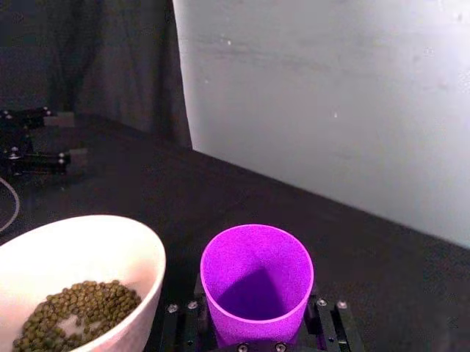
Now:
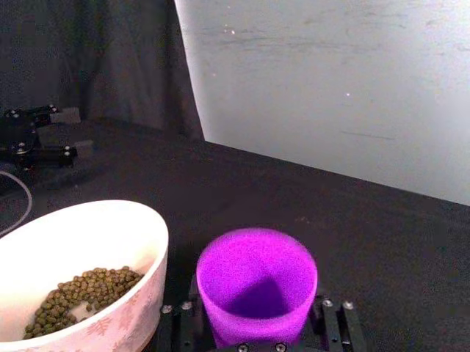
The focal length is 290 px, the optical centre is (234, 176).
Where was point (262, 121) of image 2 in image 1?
[251, 132]
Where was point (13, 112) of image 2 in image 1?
[6, 113]
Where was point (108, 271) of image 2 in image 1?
[98, 285]
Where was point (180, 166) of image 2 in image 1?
[170, 175]
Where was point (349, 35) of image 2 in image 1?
[341, 60]
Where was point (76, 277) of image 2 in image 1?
[65, 289]
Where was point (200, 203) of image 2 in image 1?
[189, 216]
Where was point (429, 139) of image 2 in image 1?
[407, 165]
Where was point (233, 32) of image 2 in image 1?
[229, 43]
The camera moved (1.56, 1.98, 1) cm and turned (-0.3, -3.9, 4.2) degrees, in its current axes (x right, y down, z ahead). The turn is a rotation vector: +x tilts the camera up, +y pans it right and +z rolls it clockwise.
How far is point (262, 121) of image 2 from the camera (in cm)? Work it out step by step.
In image 1: (251, 132)
Lens distortion: small
With the camera's turn undone = (251, 132) rotated by (0.3, 3.9, -4.2) degrees = (268, 128)
Disparity in y = 128 − 121 = 7 px, too small to triangulate
Estimated depth ≈ 83.0 cm
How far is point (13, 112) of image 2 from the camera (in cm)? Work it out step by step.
In image 1: (6, 113)
Lens distortion: small
With the camera's turn undone = (6, 113) rotated by (0.3, 3.9, -4.2) degrees = (32, 130)
Disparity in x = 32 − 13 = 19 px
Pixels from centre = 32 − 234 = -202 px
Depth = (focal length × move right − pixels from centre × move ahead) ÷ disparity = (290 × 1.56 − (-202) × 1) ÷ 19 = (452.4 − (-202)) ÷ 19 = 654.4 ÷ 19 = 34.4 cm
